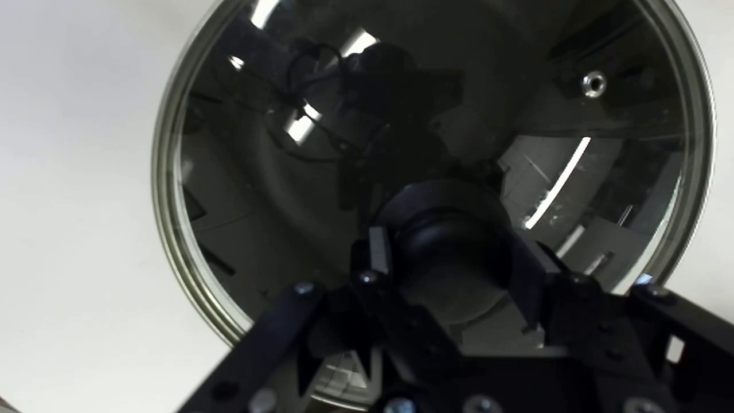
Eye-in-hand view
Camera distance of the black knob at x=451, y=241?

approx. 14.8 centimetres

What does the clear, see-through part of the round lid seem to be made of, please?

Glass

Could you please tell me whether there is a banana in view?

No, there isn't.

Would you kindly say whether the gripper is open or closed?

Open, around the knob

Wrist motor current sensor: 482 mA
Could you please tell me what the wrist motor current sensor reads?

The wrist motor current sensor reads 482 mA.

